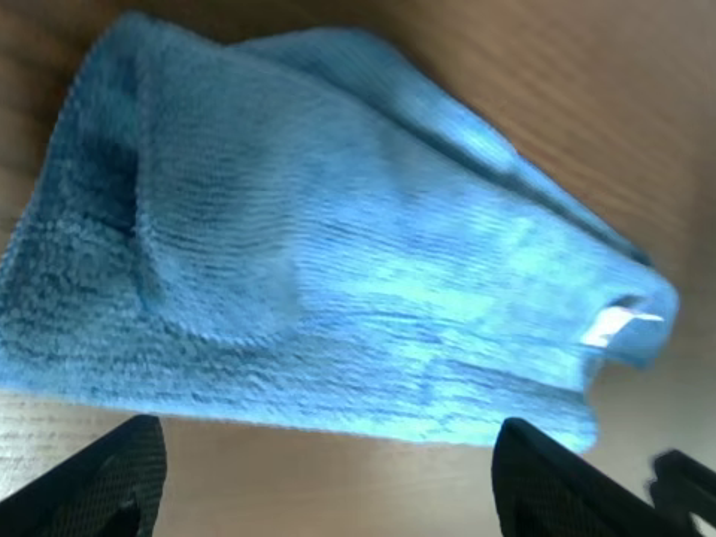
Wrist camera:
Which is nearest the camera out of the spot at pixel x=24, y=166 and the spot at pixel x=633, y=282?
a. the spot at pixel x=633, y=282 b. the spot at pixel x=24, y=166
b. the spot at pixel x=24, y=166
From the camera, how far is the spot at pixel x=231, y=148?
a. 5 cm b. 11 cm
b. 11 cm
The spot at pixel x=663, y=369 or the spot at pixel x=163, y=360, which one's closer?
a. the spot at pixel x=163, y=360 b. the spot at pixel x=663, y=369
a. the spot at pixel x=163, y=360
